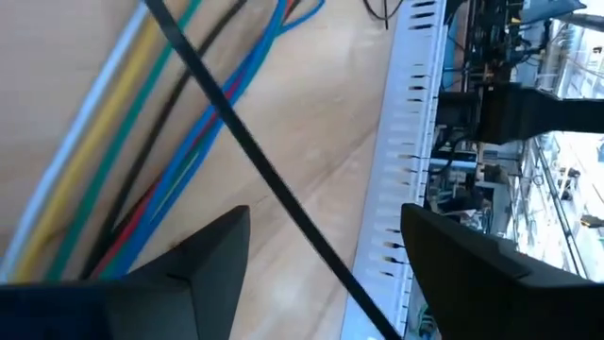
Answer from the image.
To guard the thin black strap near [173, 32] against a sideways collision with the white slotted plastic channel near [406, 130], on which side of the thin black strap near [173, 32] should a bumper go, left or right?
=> right
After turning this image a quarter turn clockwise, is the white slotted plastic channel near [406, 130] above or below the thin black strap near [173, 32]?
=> below
